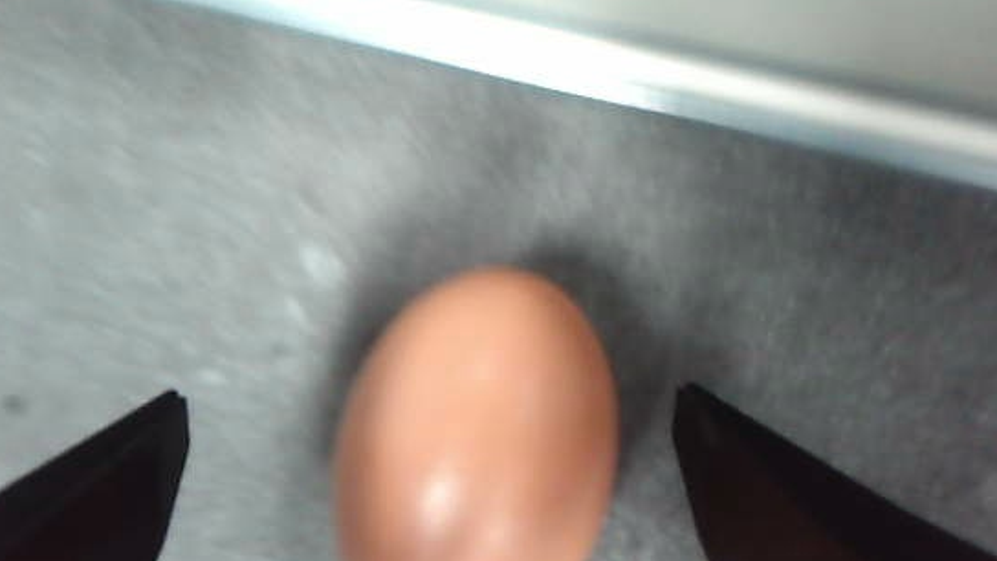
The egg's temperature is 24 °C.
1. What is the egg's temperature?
24 °C
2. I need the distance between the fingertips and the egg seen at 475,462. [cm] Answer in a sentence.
Right now, the egg seen at 475,462 is 0.9 centimetres from the gripper tips.
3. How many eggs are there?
One
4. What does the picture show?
A brown egg lies on a mottled grey surface between two dark gripper fingers, with a shiny pale metallic-looking edge behind it.
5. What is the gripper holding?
Nothing yet
